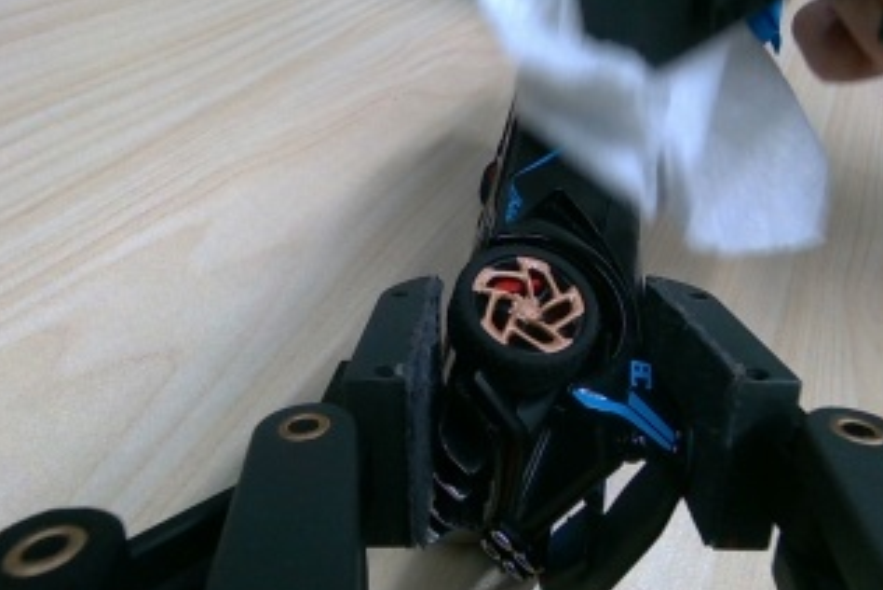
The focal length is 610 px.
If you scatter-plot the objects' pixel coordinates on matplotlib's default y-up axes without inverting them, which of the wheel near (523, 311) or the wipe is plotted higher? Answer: the wheel
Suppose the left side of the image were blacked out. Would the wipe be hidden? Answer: no
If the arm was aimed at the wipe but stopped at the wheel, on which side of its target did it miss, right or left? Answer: left
